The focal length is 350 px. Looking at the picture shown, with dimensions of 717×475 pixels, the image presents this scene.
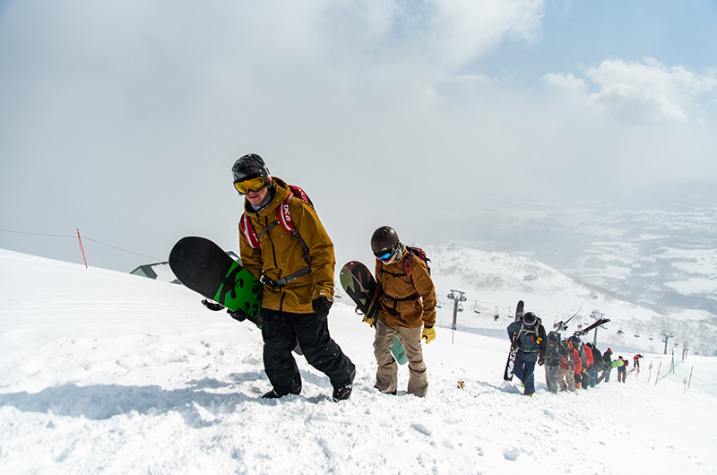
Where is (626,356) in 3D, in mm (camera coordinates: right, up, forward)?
(26878, -11891, 35188)

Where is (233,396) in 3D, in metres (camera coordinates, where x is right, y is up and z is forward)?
(-1.11, -1.42, 3.13)

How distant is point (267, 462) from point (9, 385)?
2017 millimetres

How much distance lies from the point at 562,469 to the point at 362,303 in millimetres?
2748

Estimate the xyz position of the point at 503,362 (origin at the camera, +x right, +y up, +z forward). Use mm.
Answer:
(5065, -4375, 12297)

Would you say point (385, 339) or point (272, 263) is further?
point (385, 339)

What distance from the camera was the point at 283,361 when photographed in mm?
3287

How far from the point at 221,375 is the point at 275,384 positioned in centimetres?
76

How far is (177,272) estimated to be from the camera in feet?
10.6

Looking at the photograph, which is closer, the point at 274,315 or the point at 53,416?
the point at 53,416

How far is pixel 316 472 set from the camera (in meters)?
2.13

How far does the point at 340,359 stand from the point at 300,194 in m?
1.65

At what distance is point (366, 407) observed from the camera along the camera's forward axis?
314 centimetres

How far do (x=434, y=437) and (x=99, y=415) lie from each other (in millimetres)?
2428

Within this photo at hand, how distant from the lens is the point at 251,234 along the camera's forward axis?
11.2 feet

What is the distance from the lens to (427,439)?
2.66m

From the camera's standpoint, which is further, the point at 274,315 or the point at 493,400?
the point at 493,400

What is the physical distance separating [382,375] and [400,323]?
780 mm

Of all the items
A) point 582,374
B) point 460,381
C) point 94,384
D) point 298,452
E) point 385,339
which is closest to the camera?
point 298,452

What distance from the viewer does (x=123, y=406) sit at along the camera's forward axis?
2627mm

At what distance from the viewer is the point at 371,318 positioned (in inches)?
192

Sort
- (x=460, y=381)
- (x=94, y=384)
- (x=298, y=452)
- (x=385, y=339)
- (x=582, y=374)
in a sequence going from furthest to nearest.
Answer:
(x=582, y=374)
(x=460, y=381)
(x=385, y=339)
(x=94, y=384)
(x=298, y=452)

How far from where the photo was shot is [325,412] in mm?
2863
